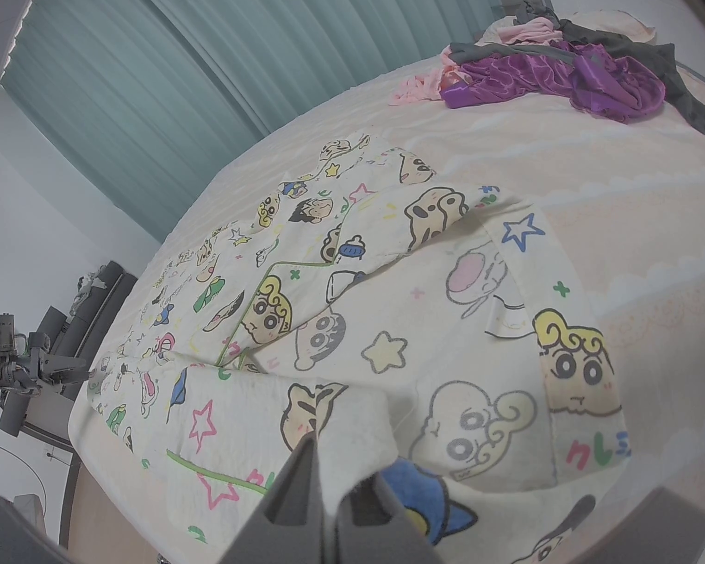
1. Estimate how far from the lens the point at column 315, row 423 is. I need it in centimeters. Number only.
7.8
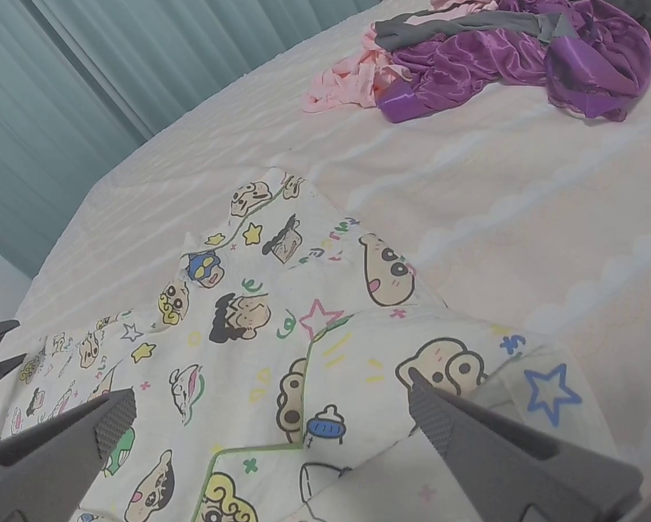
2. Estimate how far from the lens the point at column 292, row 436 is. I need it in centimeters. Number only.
14.1
